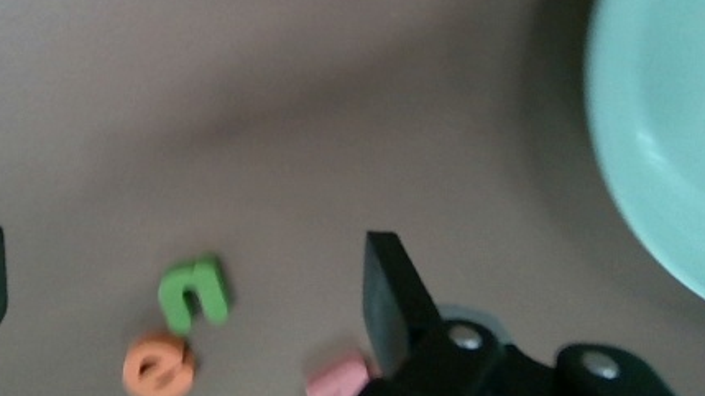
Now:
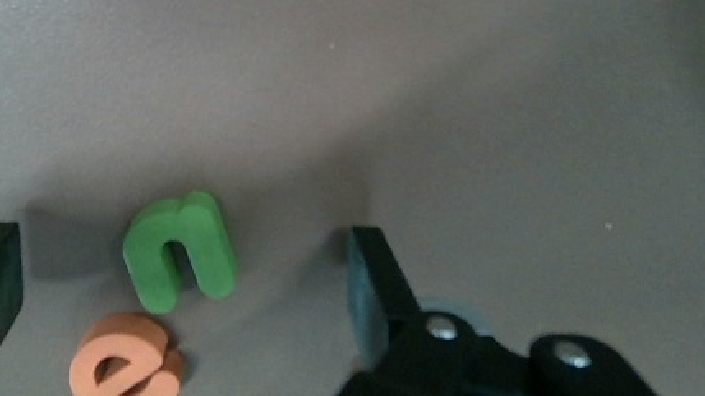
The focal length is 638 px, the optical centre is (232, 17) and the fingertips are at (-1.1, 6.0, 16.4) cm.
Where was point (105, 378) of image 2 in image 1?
[146, 372]
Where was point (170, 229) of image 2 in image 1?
[187, 280]
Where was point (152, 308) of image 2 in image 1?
[175, 329]
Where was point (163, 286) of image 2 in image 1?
[183, 316]
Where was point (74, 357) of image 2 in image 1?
[125, 359]
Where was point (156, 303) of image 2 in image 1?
[178, 327]
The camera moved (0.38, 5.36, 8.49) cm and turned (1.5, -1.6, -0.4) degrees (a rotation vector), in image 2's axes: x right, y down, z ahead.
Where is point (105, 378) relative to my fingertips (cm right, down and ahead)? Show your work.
Match in image 1: (146, 372)
Lens distortion: small
Corrected for the turn = (146, 372) rotated by (-1.5, 1.6, 0.4) degrees = (160, 392)
Parallax in x = 160 − 105 = 55 px
Pixels from centre = 160 − 232 = -72 px
Depth = (focal length × move right − pixels from centre × move ahead) / parallax = (638 × 0.38 − (-72) × 8.49) / 55 = (242.44 − (-611.28)) / 55 = 853.72 / 55 = 15.5 cm
Right of the camera = (x − centre x) × depth / focal length = (105 − 232) × 15.5 / 638 = -3.1 cm
Down from the camera = (y − centre y) × depth / focal length = (378 − 17) × 15.5 / 638 = 8.8 cm
Offset = (right, down, depth) − fingertips = (-3.1, 8.8, 15.5) − (-1.1, 6.0, 16.4) = (-2.0, 2.8, -0.9) cm
Would closing now pinch that exact spot? no
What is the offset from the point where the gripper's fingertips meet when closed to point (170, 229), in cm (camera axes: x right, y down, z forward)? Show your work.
Match in image 1: (187, 280)
Lens distortion: small
Corrected for the turn = (187, 280) rotated by (-1.5, 1.6, 0.4) degrees = (203, 299)
Parallax in y = 299 − 229 = 70 px
Pixels from centre = 299 − 17 = 282 px
Depth = (focal length × move down − pixels from centre × move ahead) / parallax = (638 × 5.36 − 282 × 8.49) / 70 = (3419.68 − 2394.18) / 70 = 1025.5 / 70 = 14.7 cm
Right of the camera = (x − centre x) × depth / focal length = (170 − 232) × 14.7 / 638 = -1.4 cm
Down from the camera = (y − centre y) × depth / focal length = (229 − 17) × 14.7 / 638 = 4.9 cm
Offset = (right, down, depth) − fingertips = (-1.4, 4.9, 14.7) − (-1.1, 6.0, 16.4) = (-0.3, -1.1, -1.7) cm
Would closing now pinch that exact spot? maybe
